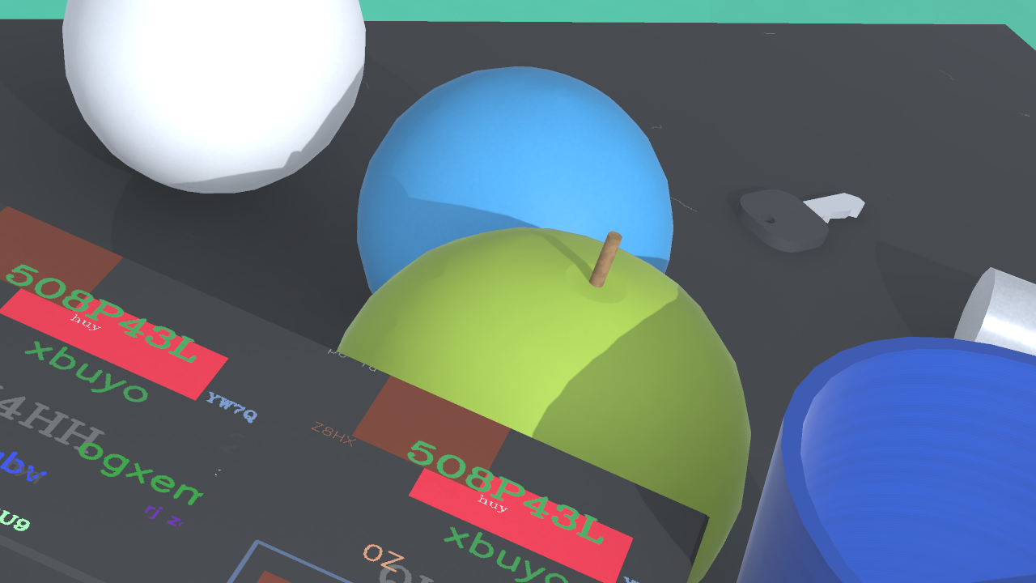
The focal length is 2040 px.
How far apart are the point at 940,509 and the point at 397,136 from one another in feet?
0.456

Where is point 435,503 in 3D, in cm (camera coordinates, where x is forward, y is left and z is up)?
(29.2, 1.2, -3.0)

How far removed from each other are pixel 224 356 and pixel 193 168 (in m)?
0.142

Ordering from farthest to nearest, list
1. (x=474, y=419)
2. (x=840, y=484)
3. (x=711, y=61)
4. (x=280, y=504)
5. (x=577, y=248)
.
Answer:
1. (x=711, y=61)
2. (x=577, y=248)
3. (x=840, y=484)
4. (x=474, y=419)
5. (x=280, y=504)

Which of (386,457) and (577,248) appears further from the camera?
(577,248)

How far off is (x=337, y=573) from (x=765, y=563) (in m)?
0.063

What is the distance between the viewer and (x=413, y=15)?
2.574 meters

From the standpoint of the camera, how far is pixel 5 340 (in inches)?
11.49

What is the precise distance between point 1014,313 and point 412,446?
230 mm

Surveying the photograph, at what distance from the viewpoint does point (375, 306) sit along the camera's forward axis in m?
0.359

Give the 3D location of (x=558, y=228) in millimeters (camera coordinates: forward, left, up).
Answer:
(400, -8, 12)

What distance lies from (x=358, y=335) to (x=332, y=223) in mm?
121

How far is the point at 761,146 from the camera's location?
22.35 inches

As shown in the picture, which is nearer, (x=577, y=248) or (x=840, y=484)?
(x=840, y=484)

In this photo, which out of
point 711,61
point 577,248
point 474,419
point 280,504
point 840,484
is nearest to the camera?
point 280,504

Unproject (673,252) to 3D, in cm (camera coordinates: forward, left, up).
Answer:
(50.9, -3.9, 1.0)

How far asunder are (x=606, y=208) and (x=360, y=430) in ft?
0.387

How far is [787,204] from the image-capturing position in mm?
539

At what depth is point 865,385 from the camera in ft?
1.056

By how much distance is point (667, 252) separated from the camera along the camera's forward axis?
16.66 inches

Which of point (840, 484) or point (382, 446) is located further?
point (840, 484)

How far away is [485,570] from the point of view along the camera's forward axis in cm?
28.4

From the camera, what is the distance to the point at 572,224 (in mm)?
401
